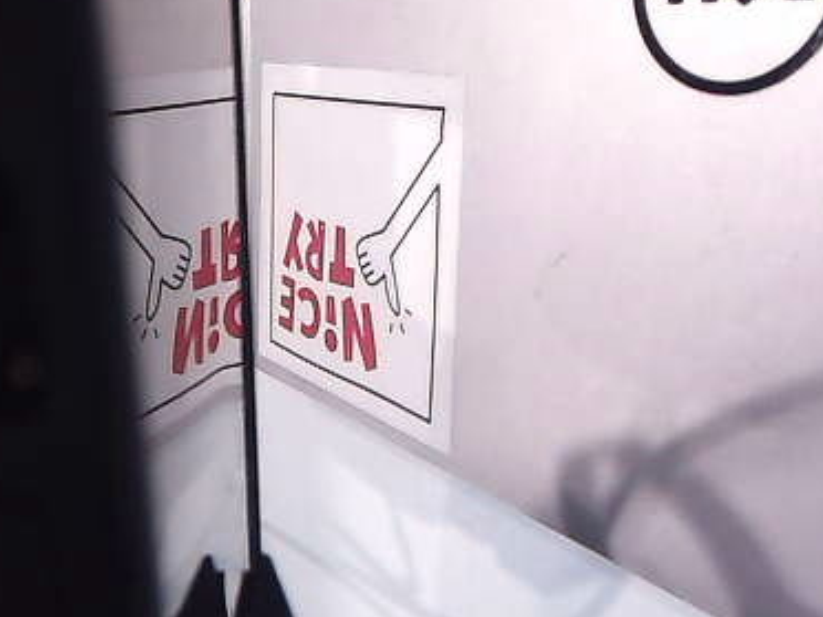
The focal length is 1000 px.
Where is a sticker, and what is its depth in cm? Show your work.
Location: (361, 147)
Edges: (351, 404), (363, 71)
Apparent size = √((363 − 351)² + (404 − 71)²) = 333 px
Real size ≈ 9.0 cm
Depth = focal length × real size / apparent size = 1000 × 9.0 / 333 = 27.0 cm
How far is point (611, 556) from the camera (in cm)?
20.1
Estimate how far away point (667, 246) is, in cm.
18.3
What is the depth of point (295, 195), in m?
0.290
